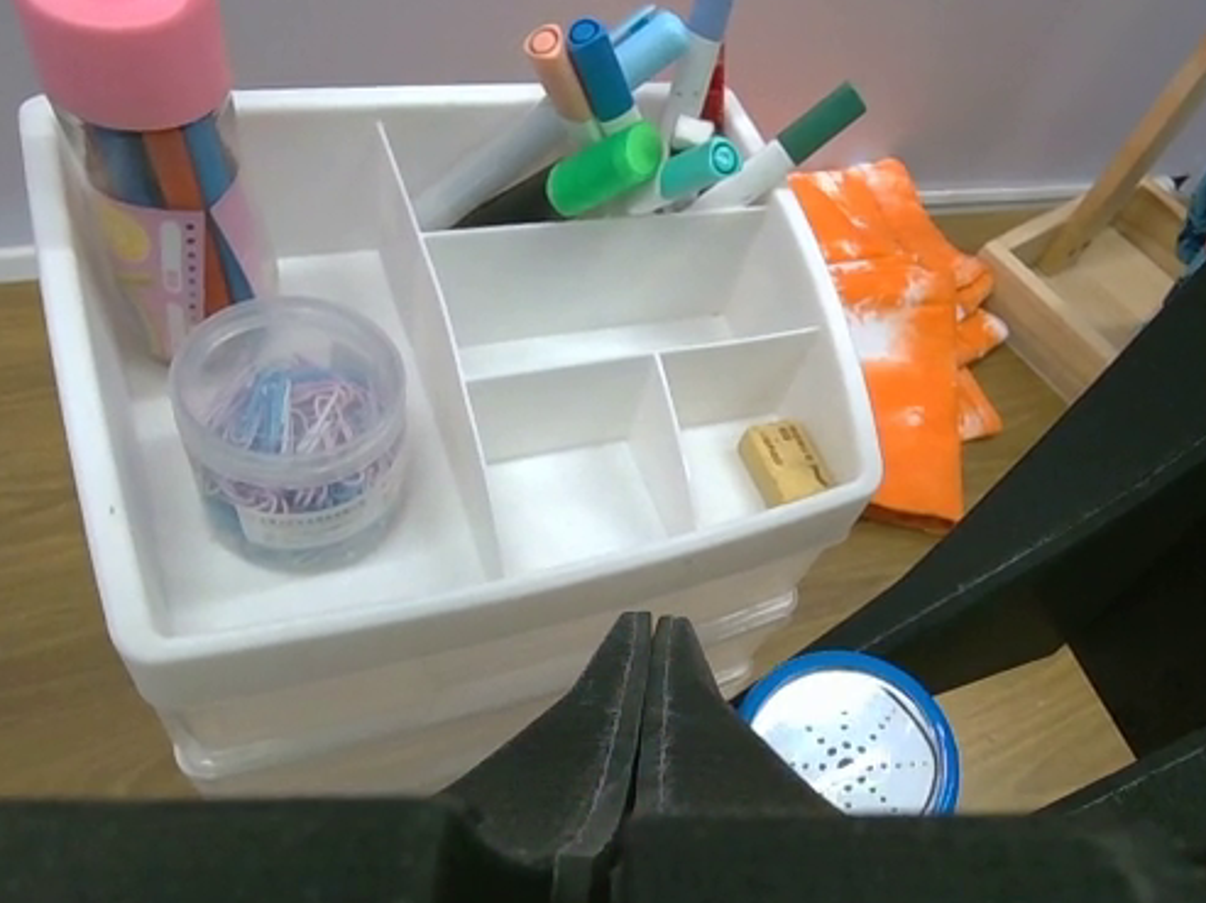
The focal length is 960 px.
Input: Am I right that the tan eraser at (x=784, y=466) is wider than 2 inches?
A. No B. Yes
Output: A. No
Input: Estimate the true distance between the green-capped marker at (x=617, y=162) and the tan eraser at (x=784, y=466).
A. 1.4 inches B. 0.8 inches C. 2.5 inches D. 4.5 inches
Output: D. 4.5 inches
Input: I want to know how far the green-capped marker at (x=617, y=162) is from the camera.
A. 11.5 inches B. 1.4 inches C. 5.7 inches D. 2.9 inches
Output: A. 11.5 inches
